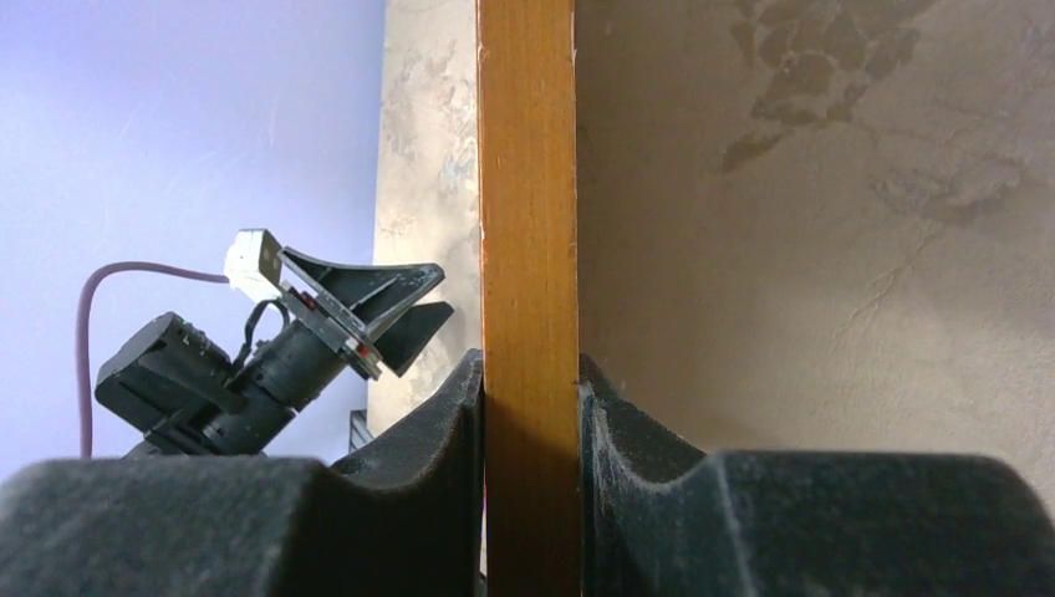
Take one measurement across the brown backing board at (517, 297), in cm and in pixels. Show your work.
Actual size ~ 2.0 cm
Opposite edges: (483, 298), (577, 297)
Size in pixels = sqrt((577 - 483)**2 + (298 - 297)**2) = 94 px
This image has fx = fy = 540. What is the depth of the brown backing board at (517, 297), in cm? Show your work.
Depth = focal length * actual size / size in pixels = 540 * 2.0 / 94 = 11.5 cm
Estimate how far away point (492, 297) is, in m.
0.12
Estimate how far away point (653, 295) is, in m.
0.30
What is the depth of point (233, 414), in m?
0.39
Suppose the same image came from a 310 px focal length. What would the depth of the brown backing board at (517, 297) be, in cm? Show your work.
Depth = focal length * actual size / size in pixels = 310 * 2.0 / 94 = 6.6 cm
